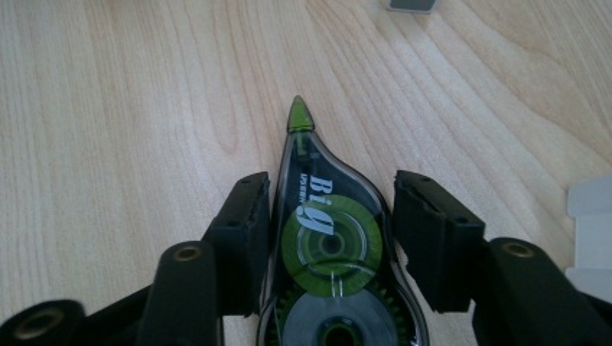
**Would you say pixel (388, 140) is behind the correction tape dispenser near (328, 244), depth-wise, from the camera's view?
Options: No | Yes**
Yes

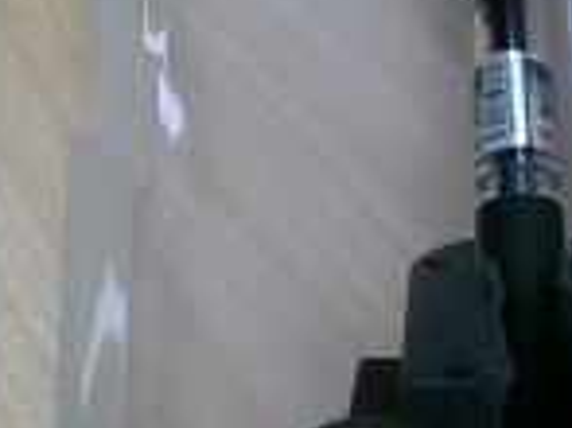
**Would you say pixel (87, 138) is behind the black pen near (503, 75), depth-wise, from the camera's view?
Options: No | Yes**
Yes

